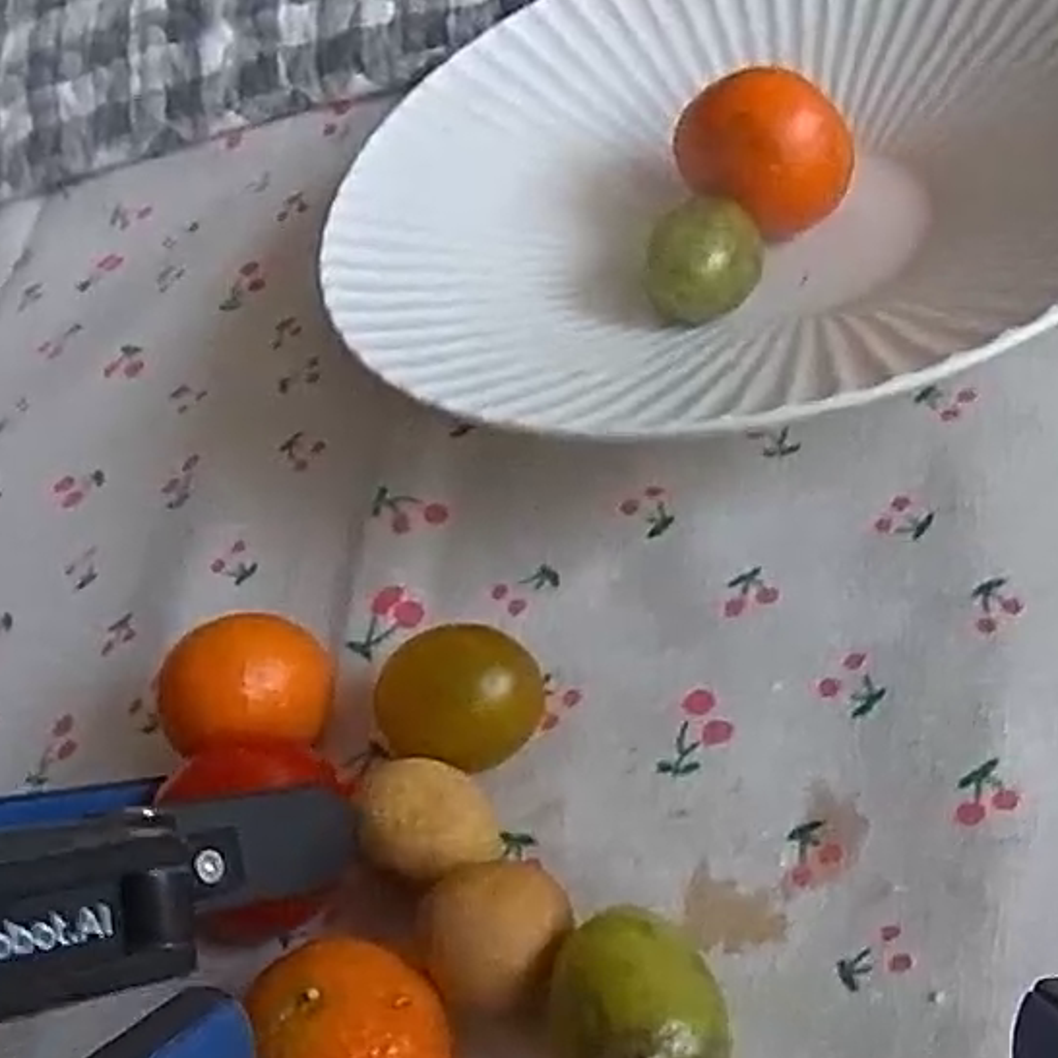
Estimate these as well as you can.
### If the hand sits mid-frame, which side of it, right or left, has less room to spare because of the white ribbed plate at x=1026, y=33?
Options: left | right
right

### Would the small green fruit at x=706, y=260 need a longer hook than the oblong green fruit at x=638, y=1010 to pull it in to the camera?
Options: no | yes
yes

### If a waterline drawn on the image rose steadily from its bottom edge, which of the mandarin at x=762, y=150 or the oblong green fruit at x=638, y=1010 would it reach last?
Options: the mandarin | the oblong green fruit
the mandarin

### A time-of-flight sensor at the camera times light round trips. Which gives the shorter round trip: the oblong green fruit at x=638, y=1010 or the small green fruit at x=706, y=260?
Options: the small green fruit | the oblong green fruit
the oblong green fruit

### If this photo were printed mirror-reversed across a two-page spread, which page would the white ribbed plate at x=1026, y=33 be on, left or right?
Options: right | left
left

